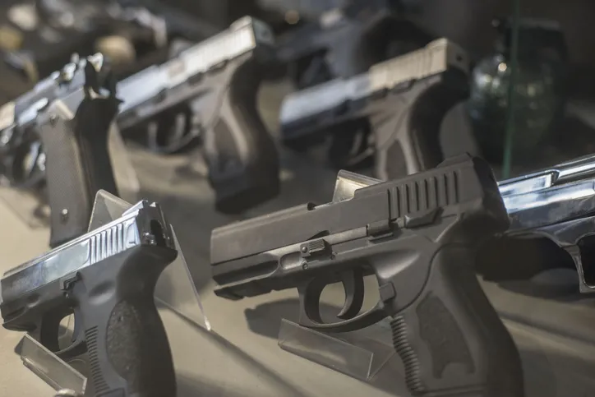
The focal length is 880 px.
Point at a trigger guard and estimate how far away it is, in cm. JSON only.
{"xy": [349, 323], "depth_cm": 50.7}
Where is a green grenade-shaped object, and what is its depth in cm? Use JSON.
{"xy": [528, 89], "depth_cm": 66.7}
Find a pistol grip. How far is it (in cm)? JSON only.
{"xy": [76, 160], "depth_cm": 59.4}
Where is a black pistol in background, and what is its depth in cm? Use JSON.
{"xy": [387, 111], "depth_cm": 64.9}
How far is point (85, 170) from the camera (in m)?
0.590
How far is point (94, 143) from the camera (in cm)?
60.2
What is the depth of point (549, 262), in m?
0.579
